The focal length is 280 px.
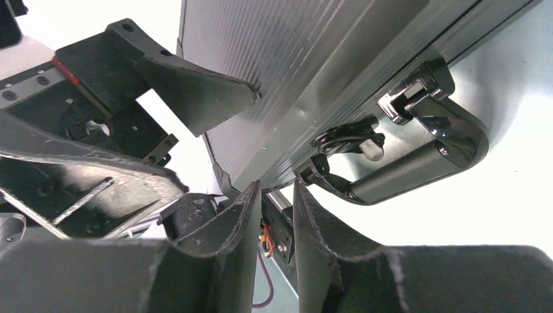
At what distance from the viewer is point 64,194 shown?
5.81 inches

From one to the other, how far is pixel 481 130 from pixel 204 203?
13.89 inches

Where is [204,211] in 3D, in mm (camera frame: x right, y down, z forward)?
(-106, 79, 402)

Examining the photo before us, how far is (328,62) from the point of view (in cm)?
12.6

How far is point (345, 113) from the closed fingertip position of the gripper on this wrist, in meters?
0.061

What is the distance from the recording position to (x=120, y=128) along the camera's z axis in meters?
0.204

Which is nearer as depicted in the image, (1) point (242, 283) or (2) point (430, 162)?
(1) point (242, 283)

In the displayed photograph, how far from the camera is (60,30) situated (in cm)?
46.9

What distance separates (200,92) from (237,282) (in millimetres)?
160

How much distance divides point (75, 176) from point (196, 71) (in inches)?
3.90

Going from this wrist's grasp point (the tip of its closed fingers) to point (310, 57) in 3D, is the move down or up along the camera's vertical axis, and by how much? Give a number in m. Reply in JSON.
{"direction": "up", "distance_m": 0.066}

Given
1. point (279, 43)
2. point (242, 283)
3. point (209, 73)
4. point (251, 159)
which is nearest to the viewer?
point (242, 283)

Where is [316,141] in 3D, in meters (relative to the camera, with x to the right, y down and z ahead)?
(0.026, -0.011, 0.194)

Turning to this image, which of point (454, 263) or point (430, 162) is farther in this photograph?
point (430, 162)

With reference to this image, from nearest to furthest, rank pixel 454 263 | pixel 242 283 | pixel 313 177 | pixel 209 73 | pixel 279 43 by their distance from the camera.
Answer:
pixel 454 263
pixel 242 283
pixel 279 43
pixel 209 73
pixel 313 177

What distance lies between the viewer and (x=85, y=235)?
15.2cm

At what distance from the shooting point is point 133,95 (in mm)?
206

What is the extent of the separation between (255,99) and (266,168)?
60 millimetres

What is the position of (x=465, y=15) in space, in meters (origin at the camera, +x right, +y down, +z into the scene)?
(0.074, -0.055, 0.109)

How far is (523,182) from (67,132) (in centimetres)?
27.2

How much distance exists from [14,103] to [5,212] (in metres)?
0.128

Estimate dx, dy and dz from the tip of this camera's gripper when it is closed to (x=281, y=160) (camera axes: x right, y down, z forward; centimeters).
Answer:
(0.4, -1.4, 6.3)

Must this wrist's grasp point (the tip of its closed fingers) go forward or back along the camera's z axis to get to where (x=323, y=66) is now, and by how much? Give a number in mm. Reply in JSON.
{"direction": "back", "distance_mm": 19}

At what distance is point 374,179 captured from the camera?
218 millimetres

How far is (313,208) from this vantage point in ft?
0.340

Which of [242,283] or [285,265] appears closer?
[242,283]

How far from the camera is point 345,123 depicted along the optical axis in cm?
18.5
